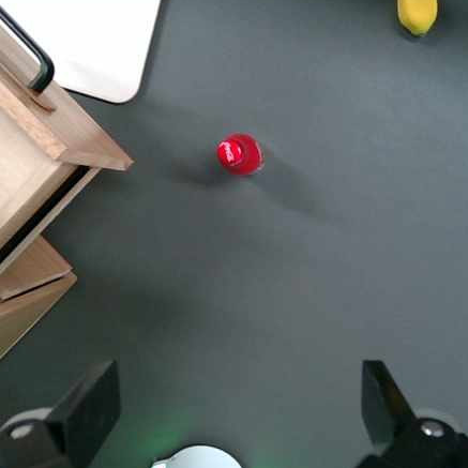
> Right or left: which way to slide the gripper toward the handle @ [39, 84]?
Left.
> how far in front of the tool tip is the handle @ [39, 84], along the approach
23.4 cm.
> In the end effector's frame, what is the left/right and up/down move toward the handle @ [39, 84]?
Left 19.2 cm, up 15.3 cm.
